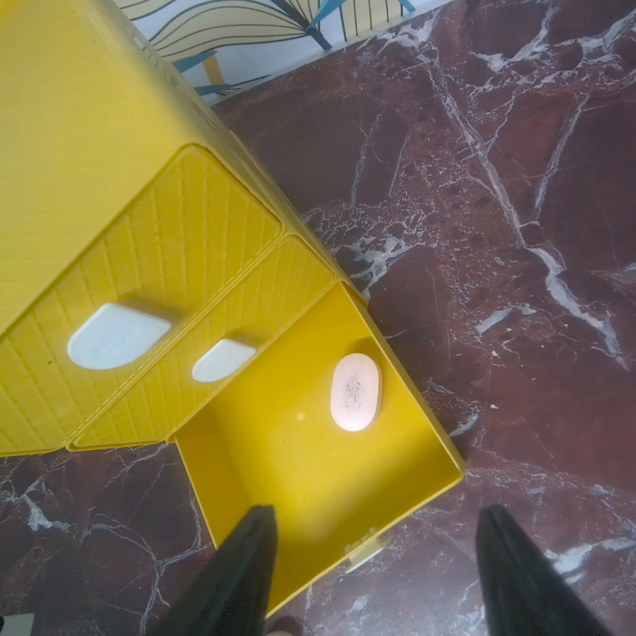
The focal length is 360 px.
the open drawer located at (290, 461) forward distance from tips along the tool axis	177 mm.
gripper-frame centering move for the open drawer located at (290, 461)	77 mm left / 170 mm down.
